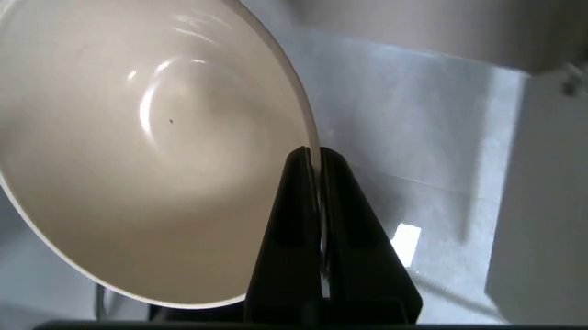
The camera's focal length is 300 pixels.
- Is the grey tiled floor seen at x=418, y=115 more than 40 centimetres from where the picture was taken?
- yes
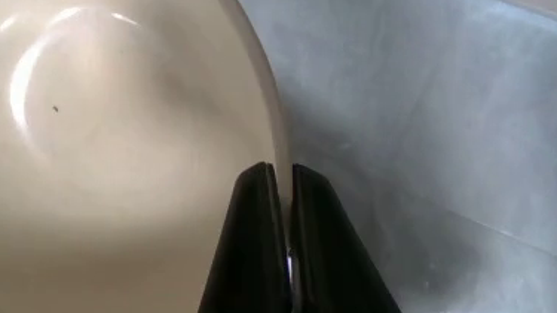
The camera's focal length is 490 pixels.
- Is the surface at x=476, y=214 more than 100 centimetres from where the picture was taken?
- no
